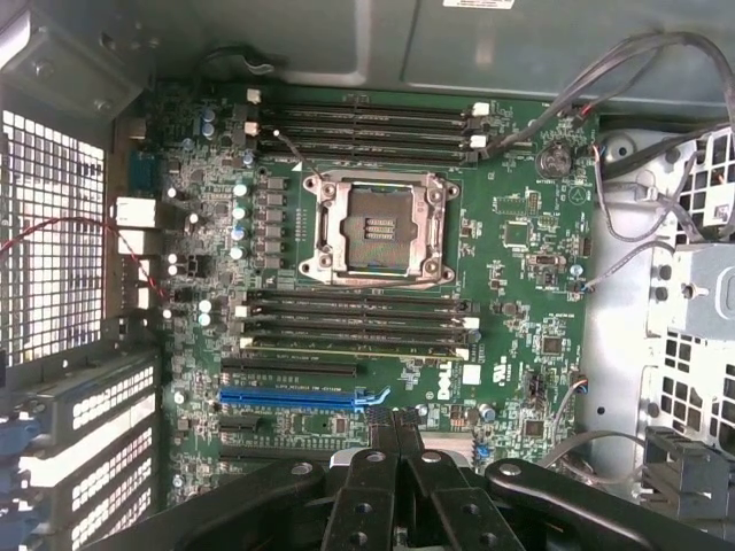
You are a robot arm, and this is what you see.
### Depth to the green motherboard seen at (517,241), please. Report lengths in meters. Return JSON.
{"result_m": 0.308}

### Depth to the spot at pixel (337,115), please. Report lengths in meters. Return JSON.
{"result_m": 0.301}

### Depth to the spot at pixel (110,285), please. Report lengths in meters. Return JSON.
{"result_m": 0.276}

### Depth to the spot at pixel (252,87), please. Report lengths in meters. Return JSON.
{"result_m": 0.299}

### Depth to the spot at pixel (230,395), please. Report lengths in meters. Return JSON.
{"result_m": 0.302}

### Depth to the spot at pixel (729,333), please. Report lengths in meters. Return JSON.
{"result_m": 0.230}

